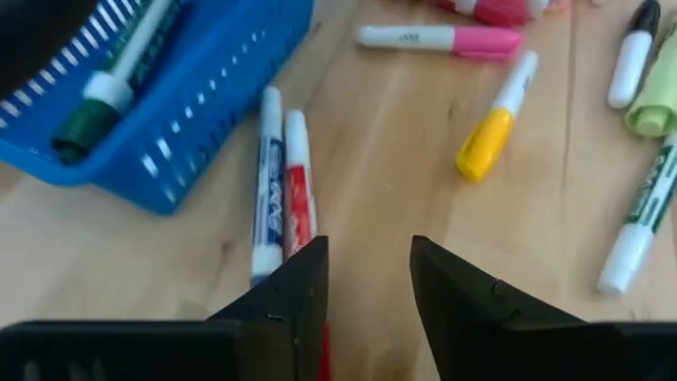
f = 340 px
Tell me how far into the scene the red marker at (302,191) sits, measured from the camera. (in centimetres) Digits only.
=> 13.5
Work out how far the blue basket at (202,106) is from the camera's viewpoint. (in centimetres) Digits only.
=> 11.9
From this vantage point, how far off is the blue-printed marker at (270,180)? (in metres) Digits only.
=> 0.137
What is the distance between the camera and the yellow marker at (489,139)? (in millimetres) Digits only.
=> 147
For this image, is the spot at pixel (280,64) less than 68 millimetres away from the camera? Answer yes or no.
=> no
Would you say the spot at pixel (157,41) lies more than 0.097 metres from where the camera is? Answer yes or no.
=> yes
